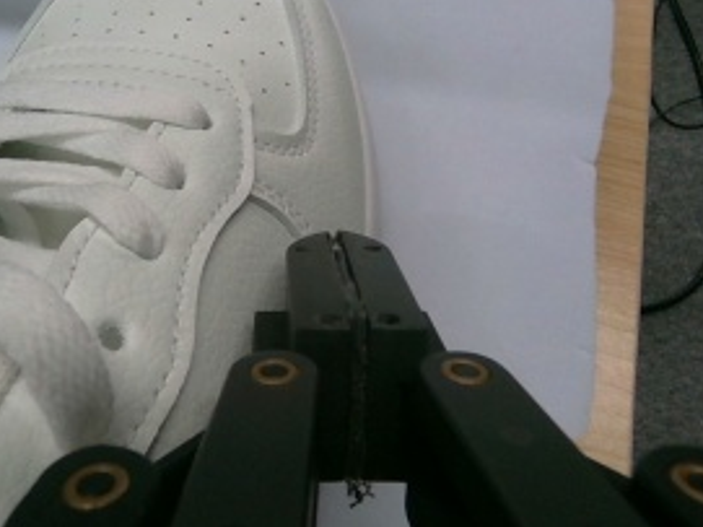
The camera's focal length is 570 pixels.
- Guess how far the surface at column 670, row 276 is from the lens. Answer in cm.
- 90.8 centimeters.
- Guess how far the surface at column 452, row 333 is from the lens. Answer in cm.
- 16.2 centimeters.
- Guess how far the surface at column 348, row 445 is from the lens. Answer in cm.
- 7.9 centimeters.
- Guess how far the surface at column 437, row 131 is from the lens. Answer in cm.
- 18.5 centimeters.
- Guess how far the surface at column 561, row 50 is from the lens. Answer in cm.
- 19.7 centimeters.
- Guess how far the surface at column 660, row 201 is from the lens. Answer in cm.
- 94.9 centimeters.
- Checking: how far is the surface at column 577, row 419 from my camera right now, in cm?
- 15.6 centimeters.
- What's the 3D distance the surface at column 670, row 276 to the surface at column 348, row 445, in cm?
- 95.6 centimeters.
